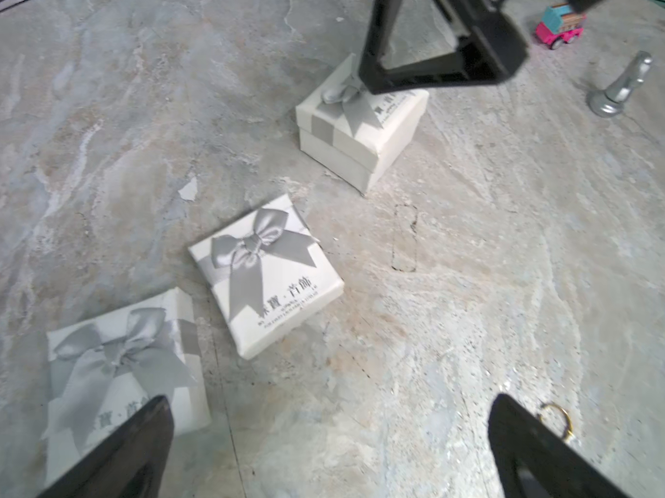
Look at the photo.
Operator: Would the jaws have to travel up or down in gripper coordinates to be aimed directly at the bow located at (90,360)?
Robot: Down
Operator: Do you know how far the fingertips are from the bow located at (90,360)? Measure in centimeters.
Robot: 15.2 centimeters
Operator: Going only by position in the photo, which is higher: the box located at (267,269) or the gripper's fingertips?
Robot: The box located at (267,269)
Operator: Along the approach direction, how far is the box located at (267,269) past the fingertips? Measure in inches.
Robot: 4.2 inches
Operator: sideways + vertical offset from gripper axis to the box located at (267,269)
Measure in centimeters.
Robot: Left 4.0 centimeters, down 3.1 centimeters
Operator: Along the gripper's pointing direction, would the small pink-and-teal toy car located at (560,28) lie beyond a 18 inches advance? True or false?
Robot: False
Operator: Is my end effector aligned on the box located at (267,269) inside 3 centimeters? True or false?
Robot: False
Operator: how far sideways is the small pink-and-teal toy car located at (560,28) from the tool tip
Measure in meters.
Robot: Right 0.242 meters
